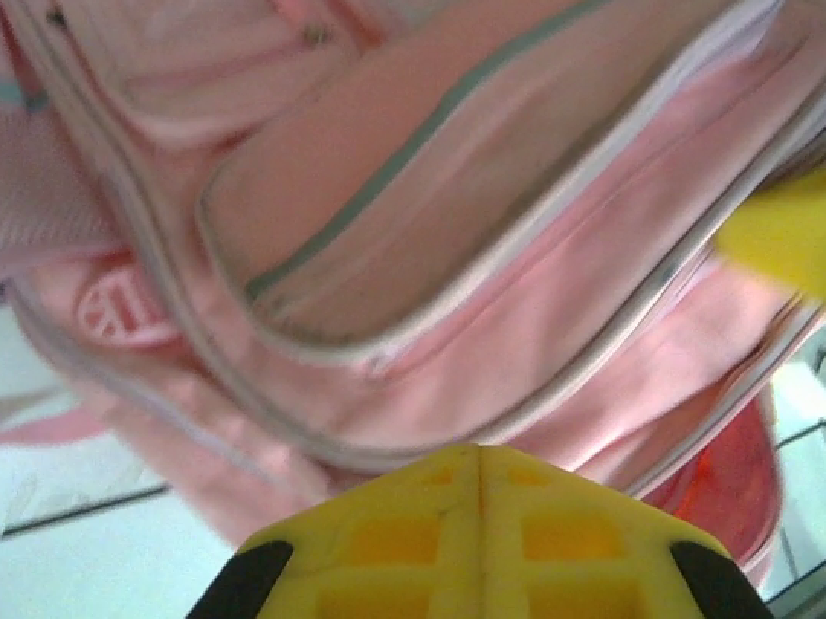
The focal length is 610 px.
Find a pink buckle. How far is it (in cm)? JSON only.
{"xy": [118, 314], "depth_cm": 22.8}
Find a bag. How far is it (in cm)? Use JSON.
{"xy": [396, 269], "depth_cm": 18.1}
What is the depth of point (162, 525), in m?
0.28
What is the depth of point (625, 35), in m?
0.19
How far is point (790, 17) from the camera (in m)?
0.19
